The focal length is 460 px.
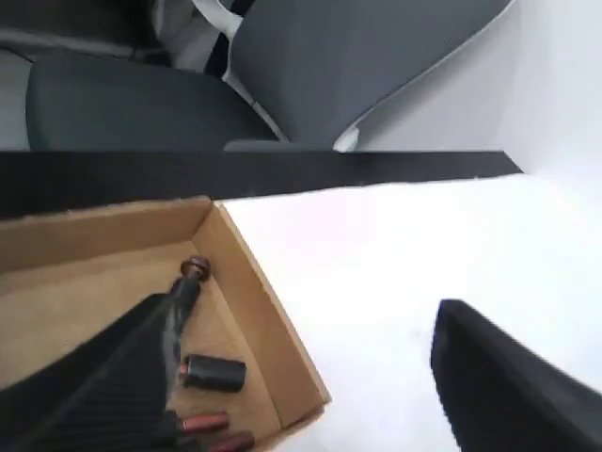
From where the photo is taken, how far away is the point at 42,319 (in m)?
0.26

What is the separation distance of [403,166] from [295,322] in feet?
0.97

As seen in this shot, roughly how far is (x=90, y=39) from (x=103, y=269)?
5.380 feet

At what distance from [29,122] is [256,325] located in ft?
2.34

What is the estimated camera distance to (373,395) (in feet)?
1.05

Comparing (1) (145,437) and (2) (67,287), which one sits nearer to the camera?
(1) (145,437)

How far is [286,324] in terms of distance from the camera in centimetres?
27.6

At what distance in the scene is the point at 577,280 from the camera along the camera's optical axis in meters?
0.56

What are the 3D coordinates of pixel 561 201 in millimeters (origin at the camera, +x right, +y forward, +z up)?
(386, 698, 6)

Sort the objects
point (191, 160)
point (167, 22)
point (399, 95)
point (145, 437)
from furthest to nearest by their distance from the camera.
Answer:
point (167, 22)
point (399, 95)
point (191, 160)
point (145, 437)

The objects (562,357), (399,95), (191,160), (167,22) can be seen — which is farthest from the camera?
(167,22)

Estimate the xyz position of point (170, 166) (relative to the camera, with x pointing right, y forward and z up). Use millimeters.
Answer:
(-109, 386, 33)

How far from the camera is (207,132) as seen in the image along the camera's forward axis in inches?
37.03

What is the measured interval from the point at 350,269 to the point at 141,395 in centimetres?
30.9

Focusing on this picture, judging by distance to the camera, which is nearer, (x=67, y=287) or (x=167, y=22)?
(x=67, y=287)

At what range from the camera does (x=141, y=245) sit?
0.31m

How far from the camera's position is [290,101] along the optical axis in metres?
0.91

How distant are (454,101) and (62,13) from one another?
1.51 m

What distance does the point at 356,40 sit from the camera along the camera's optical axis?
0.80 m

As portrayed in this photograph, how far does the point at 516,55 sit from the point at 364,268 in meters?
0.52

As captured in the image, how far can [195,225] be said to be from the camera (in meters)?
0.33

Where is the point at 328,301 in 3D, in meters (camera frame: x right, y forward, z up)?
(0.021, 0.360, -0.074)

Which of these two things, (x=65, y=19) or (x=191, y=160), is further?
(x=65, y=19)
